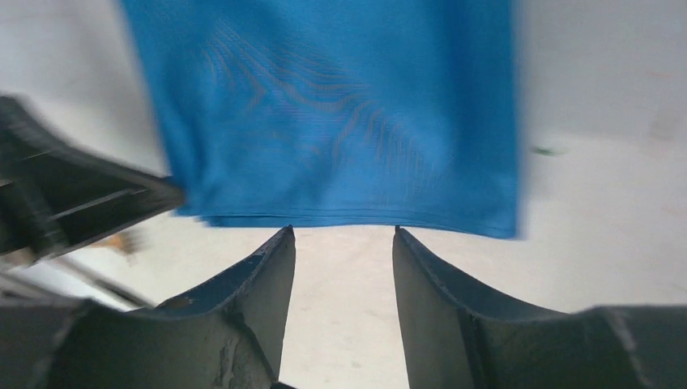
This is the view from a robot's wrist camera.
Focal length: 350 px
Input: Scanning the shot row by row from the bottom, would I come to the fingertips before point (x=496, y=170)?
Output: yes
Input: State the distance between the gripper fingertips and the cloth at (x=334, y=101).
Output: 9.1 centimetres
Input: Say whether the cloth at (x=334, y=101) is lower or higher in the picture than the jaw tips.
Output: higher
